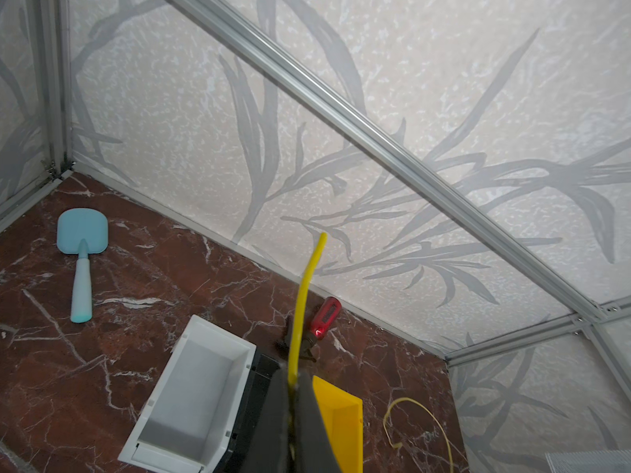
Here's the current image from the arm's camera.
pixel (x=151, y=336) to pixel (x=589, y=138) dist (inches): 30.1
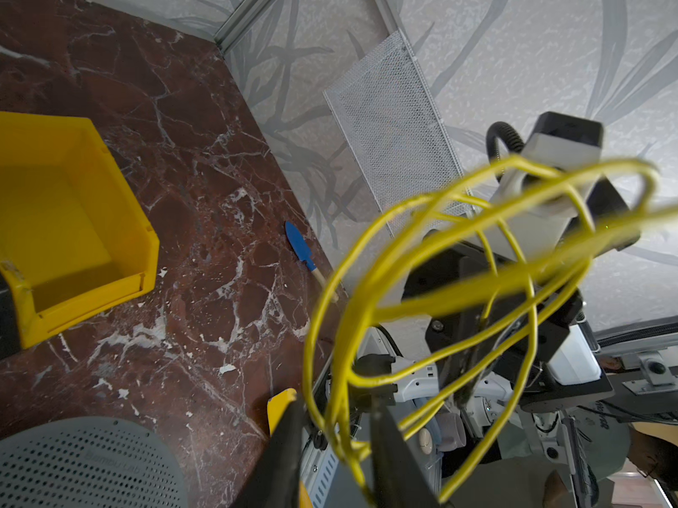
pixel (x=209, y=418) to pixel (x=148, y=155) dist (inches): 14.5
